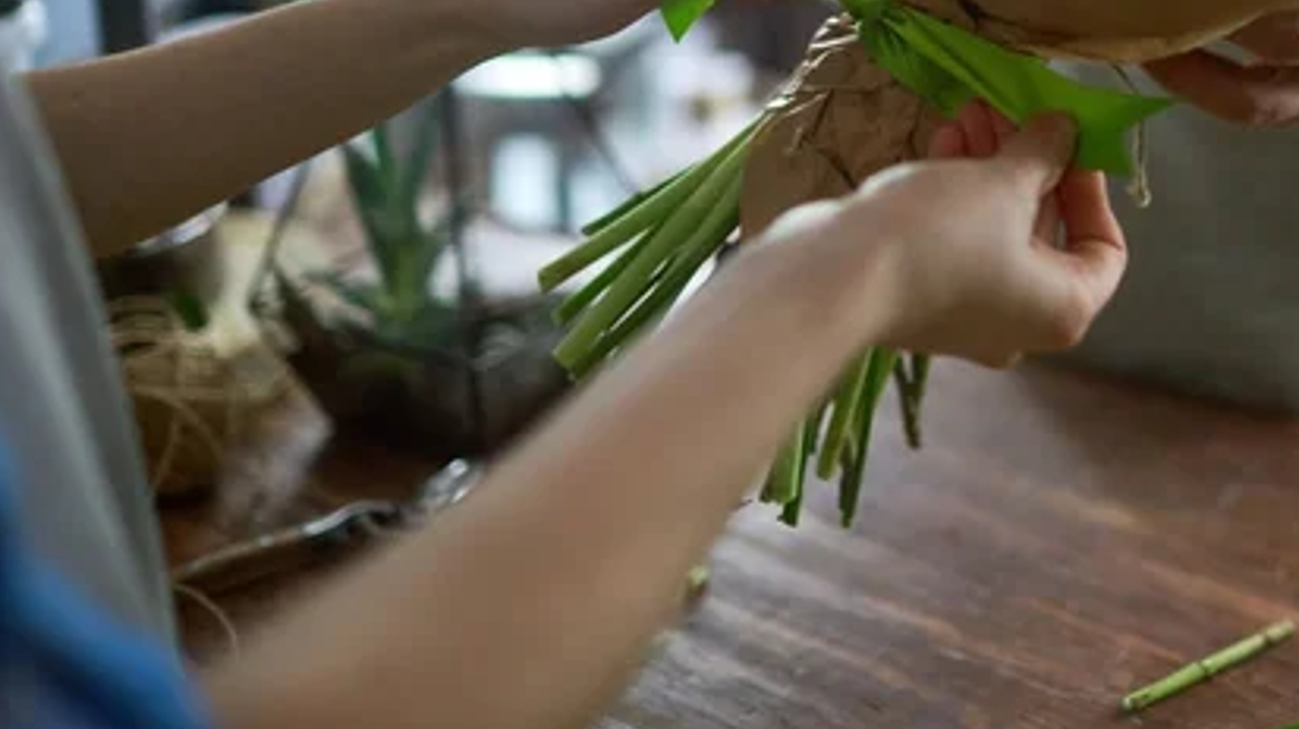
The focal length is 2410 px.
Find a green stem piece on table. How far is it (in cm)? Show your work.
Position in the image: (1206, 667)
Opposite edges: (1121, 708), (1294, 626)
Size in the image = √((1294 − 1121)² + (708 − 626)²) = 191 px
True size ≈ 7.7 cm
Depth = focal length × true size ÷ size in the image = 2410 × 7.7 ÷ 191 = 97.2 cm
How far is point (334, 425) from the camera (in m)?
1.17
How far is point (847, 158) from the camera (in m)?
0.90
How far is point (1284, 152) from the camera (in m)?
1.24
